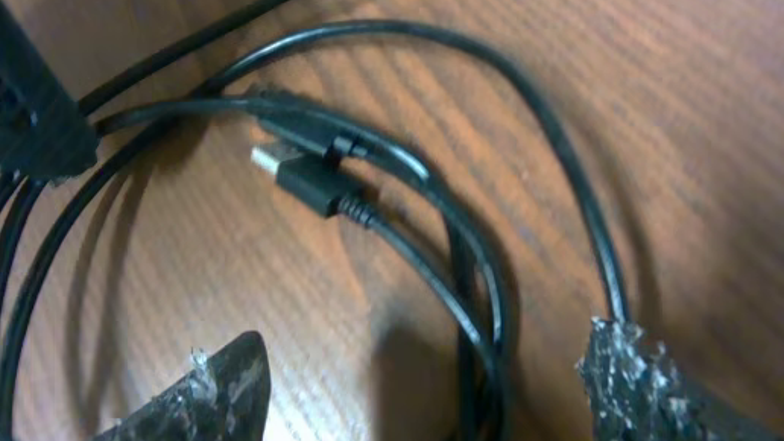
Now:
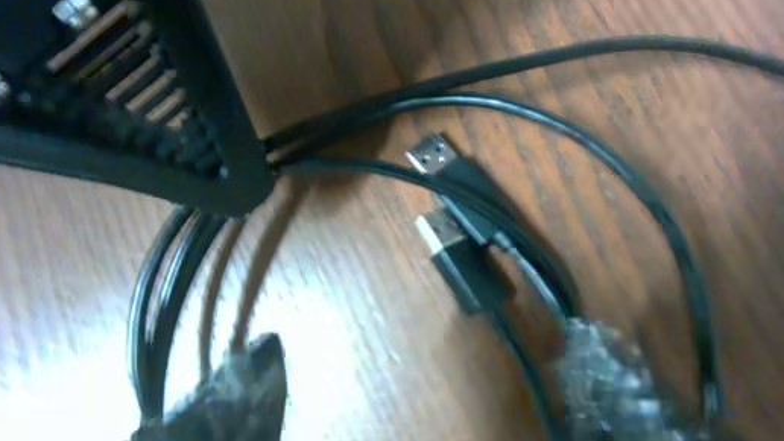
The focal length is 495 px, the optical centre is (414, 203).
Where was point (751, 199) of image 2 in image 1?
[690, 166]
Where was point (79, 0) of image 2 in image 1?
out of view
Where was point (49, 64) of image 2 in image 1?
out of view
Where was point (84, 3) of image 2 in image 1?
out of view
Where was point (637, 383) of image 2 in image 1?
on the gripper
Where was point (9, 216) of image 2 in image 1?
out of view
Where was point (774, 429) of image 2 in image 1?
out of view
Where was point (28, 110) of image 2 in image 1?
out of view
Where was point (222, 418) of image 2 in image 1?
on the gripper
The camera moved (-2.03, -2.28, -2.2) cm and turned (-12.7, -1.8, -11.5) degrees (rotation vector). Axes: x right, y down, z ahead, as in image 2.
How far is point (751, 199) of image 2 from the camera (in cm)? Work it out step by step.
In image 1: (690, 166)
Lens distortion: small
With the camera's turn undone = (690, 166) rotated by (12.7, 1.8, 11.5) degrees = (733, 112)
Parallax in y = 112 − 199 = -87 px
Pixels from centre = 112 − 203 = -91 px
Depth = (focal length × move down − pixels from centre × move ahead) ÷ parallax = (495 × (-2.28) − (-91) × (-2.2)) ÷ (-87) = (-1128.6 − 200.2) ÷ (-87) = -1328.8 ÷ (-87) = 15.3 cm
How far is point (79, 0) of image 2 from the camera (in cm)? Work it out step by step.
In image 1: out of view, so can't triangulate
Estimated depth ≈ 8.7 cm
